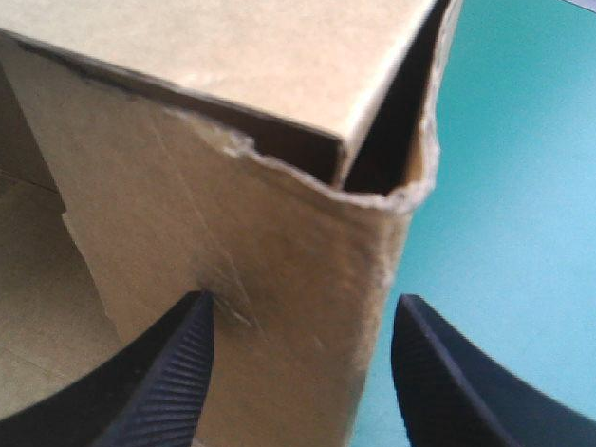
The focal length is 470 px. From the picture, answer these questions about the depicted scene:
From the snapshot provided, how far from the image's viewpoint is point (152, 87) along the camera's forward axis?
0.087m

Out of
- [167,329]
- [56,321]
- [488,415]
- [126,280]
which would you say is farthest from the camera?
[56,321]

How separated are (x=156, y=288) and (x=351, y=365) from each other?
0.064 metres

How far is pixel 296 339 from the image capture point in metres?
0.115

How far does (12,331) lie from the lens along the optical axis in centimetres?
26.0

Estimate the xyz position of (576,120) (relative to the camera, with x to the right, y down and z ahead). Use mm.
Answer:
(192, -72, 324)

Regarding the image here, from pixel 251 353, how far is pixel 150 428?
0.183ft

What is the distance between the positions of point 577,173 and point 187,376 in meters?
0.292

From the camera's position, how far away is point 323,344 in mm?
110

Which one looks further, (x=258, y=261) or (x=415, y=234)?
(x=415, y=234)

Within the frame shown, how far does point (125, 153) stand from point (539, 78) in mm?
339

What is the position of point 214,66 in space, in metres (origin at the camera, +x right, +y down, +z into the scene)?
(-0.016, -0.030, 0.088)

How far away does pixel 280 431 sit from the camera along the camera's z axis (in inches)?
6.35

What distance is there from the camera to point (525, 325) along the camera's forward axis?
253mm

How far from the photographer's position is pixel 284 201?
0.086 meters

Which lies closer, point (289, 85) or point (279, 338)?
point (289, 85)

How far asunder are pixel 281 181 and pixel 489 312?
211mm

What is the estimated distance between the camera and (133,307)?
0.550 feet

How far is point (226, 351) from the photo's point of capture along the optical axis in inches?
5.55

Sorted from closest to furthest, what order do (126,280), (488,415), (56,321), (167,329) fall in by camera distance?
(488,415)
(167,329)
(126,280)
(56,321)

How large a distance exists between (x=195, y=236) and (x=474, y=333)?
7.57 inches

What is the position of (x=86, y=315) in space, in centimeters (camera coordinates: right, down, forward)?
(-11.6, 5.0, 26.3)
